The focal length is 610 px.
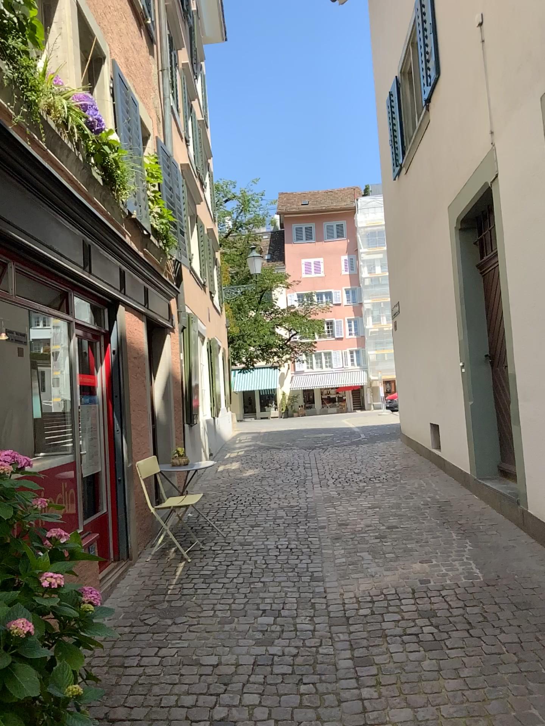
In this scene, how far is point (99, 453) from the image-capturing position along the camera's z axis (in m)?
4.63

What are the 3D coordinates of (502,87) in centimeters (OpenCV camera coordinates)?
(176, -210, 465)

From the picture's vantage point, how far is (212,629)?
352 centimetres

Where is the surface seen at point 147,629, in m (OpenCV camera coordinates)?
(-0.74, 1.58, 3.55)

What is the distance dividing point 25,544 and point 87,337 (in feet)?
8.48

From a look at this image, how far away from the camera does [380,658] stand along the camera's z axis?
121 inches

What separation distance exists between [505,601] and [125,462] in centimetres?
301

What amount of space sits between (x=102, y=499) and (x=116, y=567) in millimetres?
523

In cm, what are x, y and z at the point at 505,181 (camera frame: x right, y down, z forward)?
(183, -142, 479)

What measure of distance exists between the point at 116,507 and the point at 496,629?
2.92 metres

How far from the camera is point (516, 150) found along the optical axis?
4543mm

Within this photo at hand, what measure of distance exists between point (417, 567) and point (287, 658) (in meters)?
1.52

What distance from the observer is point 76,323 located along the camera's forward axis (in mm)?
4211

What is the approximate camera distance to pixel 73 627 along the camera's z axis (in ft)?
6.85

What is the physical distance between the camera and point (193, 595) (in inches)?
159

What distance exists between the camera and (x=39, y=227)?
3.44 m

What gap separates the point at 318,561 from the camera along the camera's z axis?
463cm
